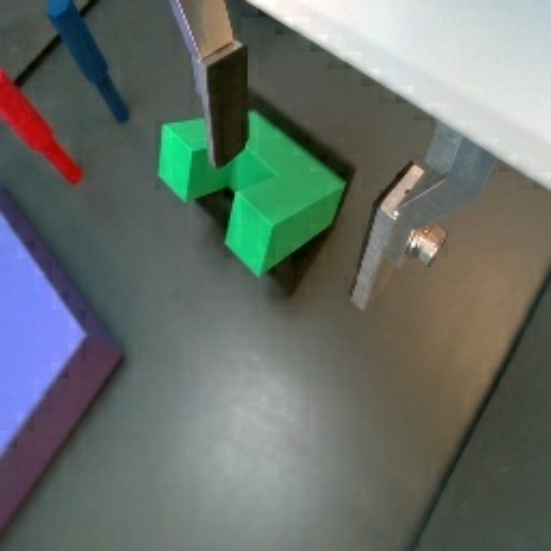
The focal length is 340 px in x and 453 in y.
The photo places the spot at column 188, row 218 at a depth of 31.8 cm.
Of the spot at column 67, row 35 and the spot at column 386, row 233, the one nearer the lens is the spot at column 386, row 233.
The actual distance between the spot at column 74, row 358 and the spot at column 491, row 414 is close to 29.1 cm.
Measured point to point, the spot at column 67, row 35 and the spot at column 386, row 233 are 31.1 cm apart.
